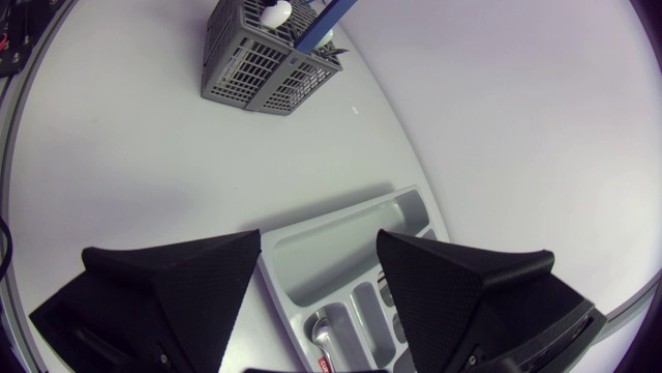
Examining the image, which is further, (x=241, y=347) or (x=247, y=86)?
(x=247, y=86)

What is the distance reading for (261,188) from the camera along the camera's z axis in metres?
0.27

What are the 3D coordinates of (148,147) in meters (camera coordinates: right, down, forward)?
(-0.176, -0.027, 0.191)

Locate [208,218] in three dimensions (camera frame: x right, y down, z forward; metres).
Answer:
(-0.112, 0.043, 0.212)

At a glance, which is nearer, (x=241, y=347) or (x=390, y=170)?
(x=241, y=347)

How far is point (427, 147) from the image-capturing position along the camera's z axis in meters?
0.69

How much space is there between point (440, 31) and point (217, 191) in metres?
0.78

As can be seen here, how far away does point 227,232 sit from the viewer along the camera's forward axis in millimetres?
219

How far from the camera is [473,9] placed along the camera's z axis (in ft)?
1.62

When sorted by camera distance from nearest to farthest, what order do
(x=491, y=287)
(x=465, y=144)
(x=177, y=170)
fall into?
(x=491, y=287) → (x=177, y=170) → (x=465, y=144)

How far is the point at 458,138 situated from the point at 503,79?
0.24 m

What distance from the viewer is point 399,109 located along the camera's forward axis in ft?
2.42

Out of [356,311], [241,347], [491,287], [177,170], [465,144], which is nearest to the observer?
[491,287]

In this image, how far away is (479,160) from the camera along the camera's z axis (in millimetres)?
578

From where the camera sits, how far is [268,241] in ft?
0.69

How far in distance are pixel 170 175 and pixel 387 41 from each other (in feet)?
2.66

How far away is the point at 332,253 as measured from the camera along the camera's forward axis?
302 millimetres

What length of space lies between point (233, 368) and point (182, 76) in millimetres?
341

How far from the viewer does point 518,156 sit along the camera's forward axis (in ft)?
1.61

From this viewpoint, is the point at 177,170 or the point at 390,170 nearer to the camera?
the point at 177,170

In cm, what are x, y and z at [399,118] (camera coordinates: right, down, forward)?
(26.1, -18.7, 74.1)

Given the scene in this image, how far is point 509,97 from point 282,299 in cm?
72.7

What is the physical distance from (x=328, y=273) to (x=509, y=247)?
609 millimetres
